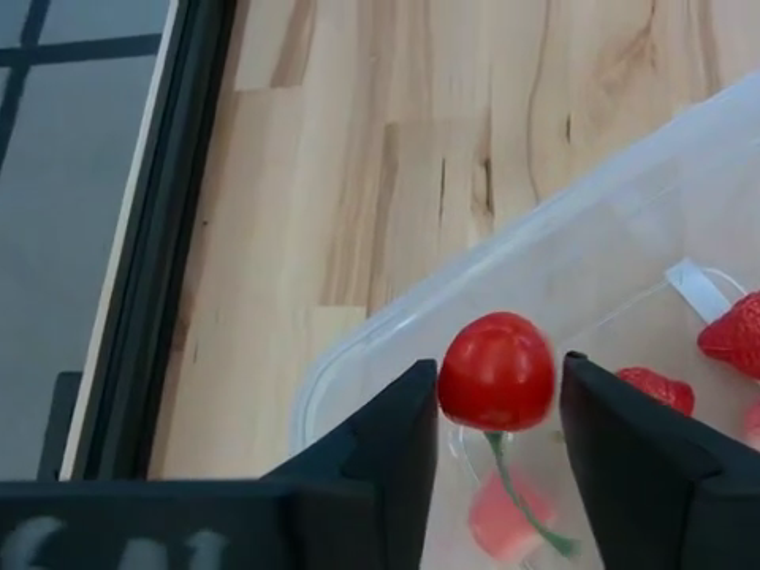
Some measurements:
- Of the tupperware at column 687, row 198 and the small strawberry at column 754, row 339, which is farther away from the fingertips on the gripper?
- the tupperware
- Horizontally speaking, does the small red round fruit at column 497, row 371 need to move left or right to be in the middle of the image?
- left
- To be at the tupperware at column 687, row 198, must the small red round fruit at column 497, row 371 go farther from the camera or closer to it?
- farther
